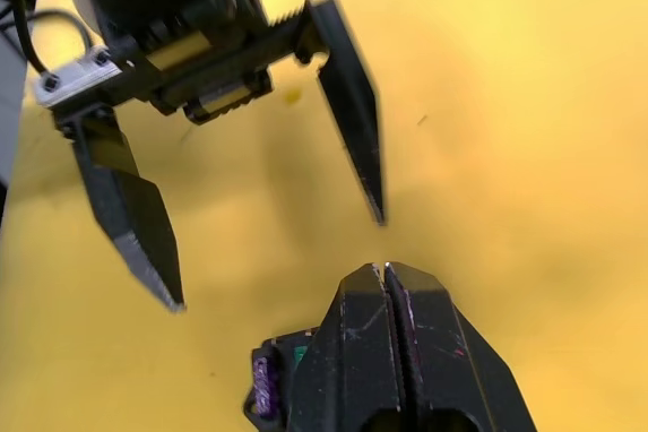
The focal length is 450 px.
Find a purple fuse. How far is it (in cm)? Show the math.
Position in the image: (265, 373)
Edges: (263, 357), (267, 417)
Apparent span = √((267 − 263)² + (417 − 357)²) = 60 px
Actual span ≈ 2.1 cm
Depth = focal length × actual span / apparent span = 450 × 2.1 / 60 = 15.8 cm
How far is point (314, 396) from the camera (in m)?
0.062
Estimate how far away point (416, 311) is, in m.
0.073
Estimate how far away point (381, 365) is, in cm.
6.4
